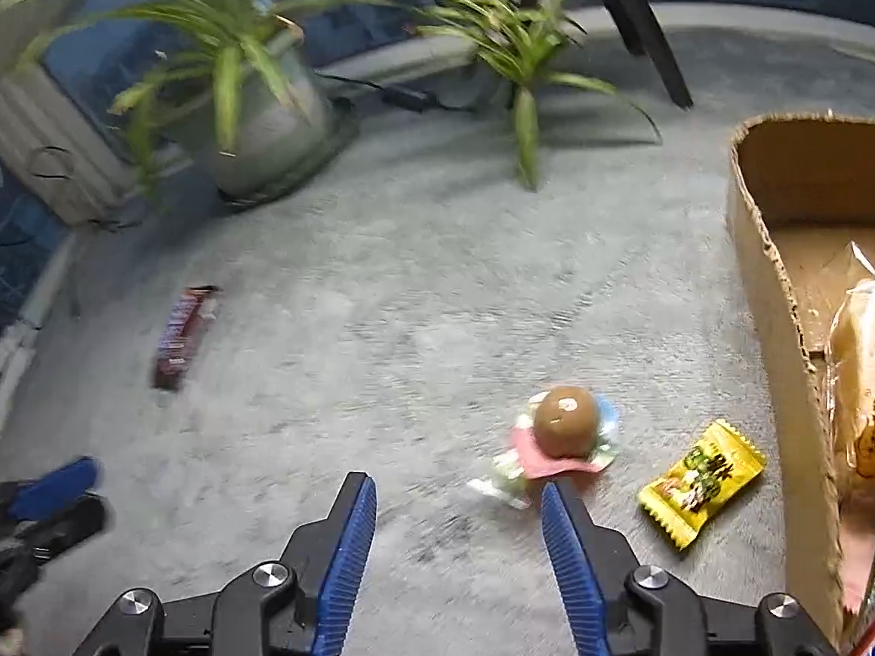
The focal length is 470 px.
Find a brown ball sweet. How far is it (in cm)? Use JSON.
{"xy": [565, 418], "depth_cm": 16.7}
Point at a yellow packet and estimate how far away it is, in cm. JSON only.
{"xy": [724, 459], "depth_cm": 14.9}
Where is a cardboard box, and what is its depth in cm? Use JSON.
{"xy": [812, 183], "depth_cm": 15.8}
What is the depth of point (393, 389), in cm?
21.9
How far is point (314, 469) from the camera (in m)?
0.212
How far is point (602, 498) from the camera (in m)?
0.164
